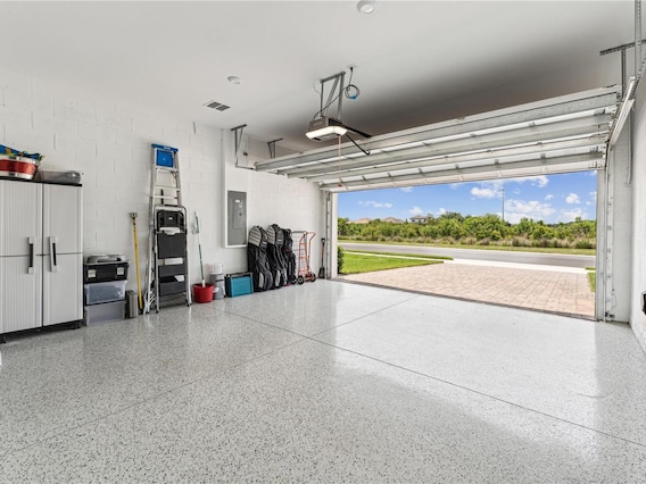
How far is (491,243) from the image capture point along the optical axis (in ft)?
60.6

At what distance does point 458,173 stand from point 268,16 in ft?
13.9

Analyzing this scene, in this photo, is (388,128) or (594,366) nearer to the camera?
(594,366)

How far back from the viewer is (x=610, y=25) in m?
2.85

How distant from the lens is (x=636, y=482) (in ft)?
5.34

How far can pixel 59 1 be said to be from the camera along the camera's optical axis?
2.89 meters

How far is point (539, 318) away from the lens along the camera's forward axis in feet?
15.4

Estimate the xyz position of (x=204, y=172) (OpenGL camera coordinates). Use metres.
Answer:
(-2.23, 1.32, -6.23)

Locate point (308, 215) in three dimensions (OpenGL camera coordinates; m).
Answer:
(-0.35, 0.68, -8.33)

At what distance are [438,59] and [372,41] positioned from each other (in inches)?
32.9

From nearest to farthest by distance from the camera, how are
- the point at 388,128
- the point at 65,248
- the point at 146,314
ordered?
the point at 65,248
the point at 146,314
the point at 388,128

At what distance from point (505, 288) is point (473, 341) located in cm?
450

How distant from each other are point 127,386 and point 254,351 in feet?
3.78

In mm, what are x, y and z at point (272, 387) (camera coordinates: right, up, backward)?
(-408, -1194, -2679)

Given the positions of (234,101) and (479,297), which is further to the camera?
(479,297)

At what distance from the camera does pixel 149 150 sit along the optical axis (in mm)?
5495

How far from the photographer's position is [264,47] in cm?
346

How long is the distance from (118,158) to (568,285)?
9.92m

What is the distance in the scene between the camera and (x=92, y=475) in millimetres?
1757

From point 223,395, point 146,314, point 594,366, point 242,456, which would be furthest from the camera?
point 146,314

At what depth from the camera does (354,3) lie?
275 cm

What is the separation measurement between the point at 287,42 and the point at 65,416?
3691 mm

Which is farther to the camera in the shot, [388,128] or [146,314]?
[388,128]
